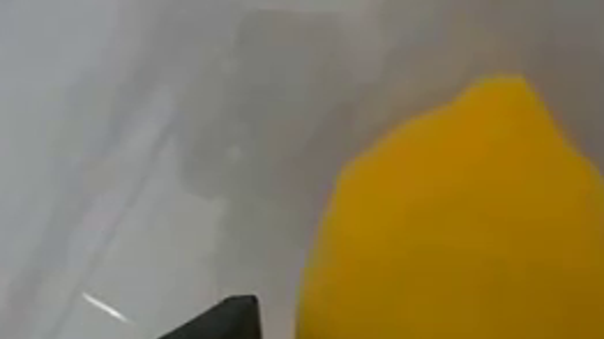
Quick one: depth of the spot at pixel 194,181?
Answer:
4.8 inches or so.
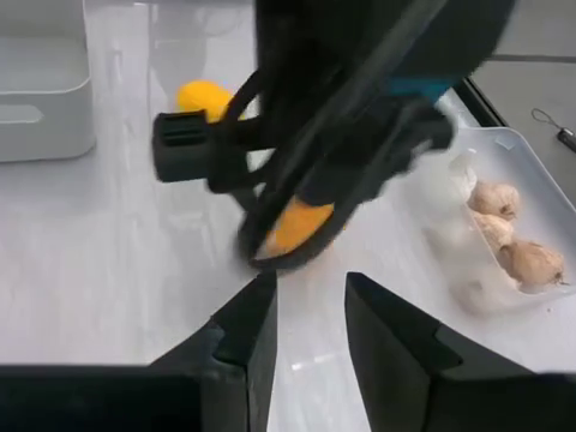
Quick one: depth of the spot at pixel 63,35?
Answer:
17.0 inches or so.
